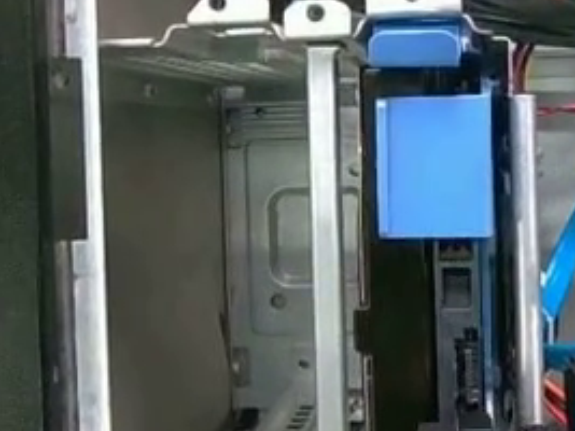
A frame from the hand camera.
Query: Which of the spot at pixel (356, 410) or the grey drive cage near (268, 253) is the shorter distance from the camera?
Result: spot at pixel (356, 410)
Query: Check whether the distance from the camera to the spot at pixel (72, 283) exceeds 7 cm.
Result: Yes
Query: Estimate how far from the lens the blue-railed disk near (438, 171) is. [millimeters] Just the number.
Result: 154
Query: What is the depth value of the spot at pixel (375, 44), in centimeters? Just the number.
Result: 15.0
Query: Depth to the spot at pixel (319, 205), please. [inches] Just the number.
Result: 6.4
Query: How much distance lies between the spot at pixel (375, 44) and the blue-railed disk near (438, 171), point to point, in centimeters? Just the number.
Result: 2.6
